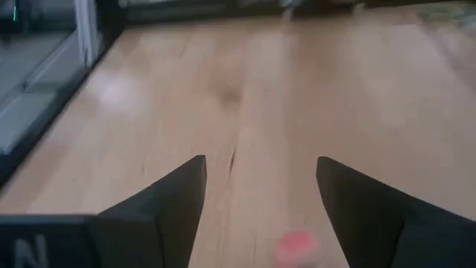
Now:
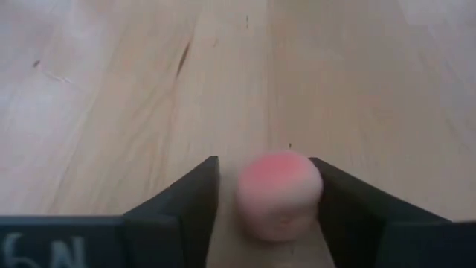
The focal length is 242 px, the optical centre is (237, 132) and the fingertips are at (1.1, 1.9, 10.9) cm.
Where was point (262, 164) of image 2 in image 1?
[288, 242]
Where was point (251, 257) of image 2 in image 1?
out of view
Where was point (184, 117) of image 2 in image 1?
[237, 204]
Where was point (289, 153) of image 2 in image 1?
[304, 231]
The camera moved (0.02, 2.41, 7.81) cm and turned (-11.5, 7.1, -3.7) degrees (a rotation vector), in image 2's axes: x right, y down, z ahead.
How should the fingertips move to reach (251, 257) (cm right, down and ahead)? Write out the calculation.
In image 1: out of view, so can't triangulate
Estimated depth ≈ 9.4 cm
Right of the camera = (x − centre x) × depth ÷ focal length = (251 − 237) × 9.4 ÷ 242 = 0.5 cm
Down from the camera = (y − centre y) × depth ÷ focal length = (257 − 132) × 9.4 ÷ 242 = 4.9 cm
From the fingertips = (right, down, depth) − fingertips = (0.5, 4.9, 9.4) − (1.1, 1.9, 10.9) = (-0.6, 3.0, -1.5) cm
If I closed now, would that point be between the fingertips? no
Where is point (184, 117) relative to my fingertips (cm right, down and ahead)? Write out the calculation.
In image 1: (237, 204)
Lens distortion: small
Without the rotation = (237, 204) rotated by (11.5, -7.1, 3.7) degrees = (204, 153)
Disparity in y = 153 − 117 = 36 px
Pixels from centre = 153 − 132 = 21 px
Depth = (focal length × move down − pixels from centre × move ahead) ÷ disparity = (242 × 2.41 − 21 × 7.81) ÷ 36 = (583.22 − 164.01) ÷ 36 = 419.21 ÷ 36 = 11.6 cm
Right of the camera = (x − centre x) × depth ÷ focal length = (184 − 237) × 11.6 ÷ 242 = -2.5 cm
Down from the camera = (y − centre y) × depth ÷ focal length = (117 − 132) × 11.6 ÷ 242 = -0.7 cm
From the fingertips = (right, down, depth) − fingertips = (-2.5, -0.7, 11.6) − (1.1, 1.9, 10.9) = (-3.6, -2.6, 0.7) cm
If I closed now, would that point be between the fingertips? no
